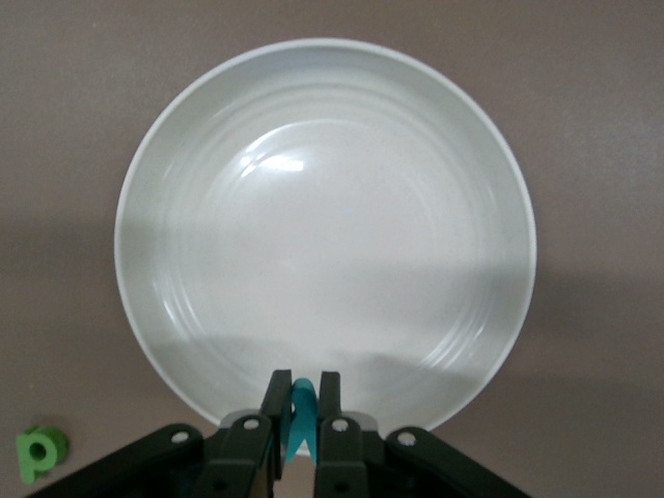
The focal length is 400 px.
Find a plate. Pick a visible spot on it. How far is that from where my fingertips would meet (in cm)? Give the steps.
Where the fingertips would meet: pixel (308, 396), depth ≈ 16.4 cm
Plate: pixel (326, 212), depth ≈ 20.5 cm
Forward = object depth − fingertip depth = 20.5 − 16.4 = 4.1 cm
Right of the fingertips ≈ 0.7 cm
Down from the fingertips ≈ -7.9 cm
Straight-line distance = √(forward² + right² + down²) = √(4.1² + 0.7² + (-7.9)²) = 8.9 cm
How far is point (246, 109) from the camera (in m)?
0.19
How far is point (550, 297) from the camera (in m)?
0.21
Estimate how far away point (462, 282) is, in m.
0.20
